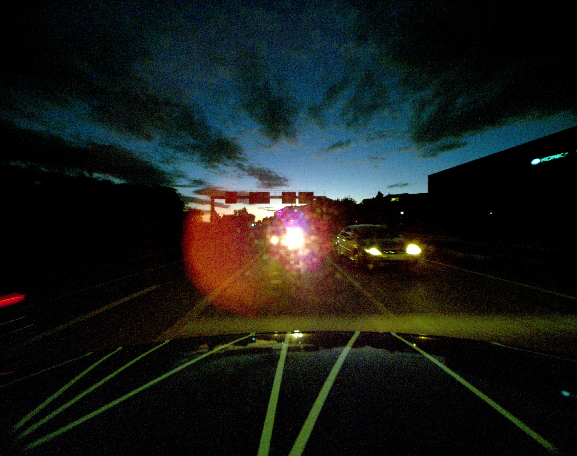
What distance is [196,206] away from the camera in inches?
1403

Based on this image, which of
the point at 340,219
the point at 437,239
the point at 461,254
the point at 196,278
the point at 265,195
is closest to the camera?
the point at 196,278

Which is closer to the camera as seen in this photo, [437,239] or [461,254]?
[461,254]

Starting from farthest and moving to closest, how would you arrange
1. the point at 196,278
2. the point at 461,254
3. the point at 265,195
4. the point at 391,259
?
1. the point at 265,195
2. the point at 461,254
3. the point at 196,278
4. the point at 391,259

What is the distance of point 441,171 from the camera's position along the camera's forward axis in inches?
2205

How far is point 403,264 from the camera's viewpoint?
590cm

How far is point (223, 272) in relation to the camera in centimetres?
764

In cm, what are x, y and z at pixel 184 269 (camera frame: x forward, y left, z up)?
(835, 434, -163)

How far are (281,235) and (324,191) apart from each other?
28426 millimetres

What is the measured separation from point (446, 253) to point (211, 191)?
37.5 meters

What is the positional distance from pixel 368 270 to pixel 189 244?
21068 millimetres

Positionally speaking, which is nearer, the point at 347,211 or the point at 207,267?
the point at 207,267

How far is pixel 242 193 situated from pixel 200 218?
8.94 m

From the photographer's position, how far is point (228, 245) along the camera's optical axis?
744 inches

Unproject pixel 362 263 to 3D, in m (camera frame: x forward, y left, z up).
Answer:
(6.24, -2.24, -1.01)

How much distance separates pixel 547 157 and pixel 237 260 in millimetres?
54048

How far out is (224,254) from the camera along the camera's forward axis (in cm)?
1293

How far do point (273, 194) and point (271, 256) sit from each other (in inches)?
1135

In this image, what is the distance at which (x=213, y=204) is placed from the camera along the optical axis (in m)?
38.4

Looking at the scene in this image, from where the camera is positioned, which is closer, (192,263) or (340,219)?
(192,263)

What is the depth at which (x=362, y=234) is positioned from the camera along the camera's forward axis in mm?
9351

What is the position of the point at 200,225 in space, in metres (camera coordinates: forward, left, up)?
(37.48, 16.40, 0.88)

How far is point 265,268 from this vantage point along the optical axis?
807cm
